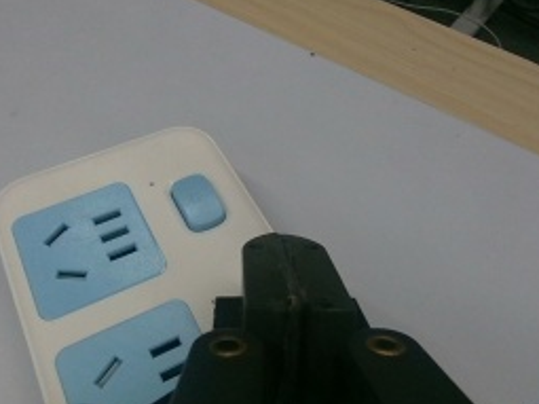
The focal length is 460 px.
**Question:** Give me the range from the camera to the small rounded blue button at [197, 202].
(a) 234 mm (b) 130 mm
**Answer:** b

**Question:** Quick one: depth of the strip at [110, 280]?
(a) 193 mm (b) 514 mm (c) 315 mm (d) 119 mm
**Answer:** d

**Question:** how far the strip at [110, 280] from the small rounded blue button at [197, 202]
(a) 46 mm (b) 32 mm (c) 65 mm
**Answer:** b

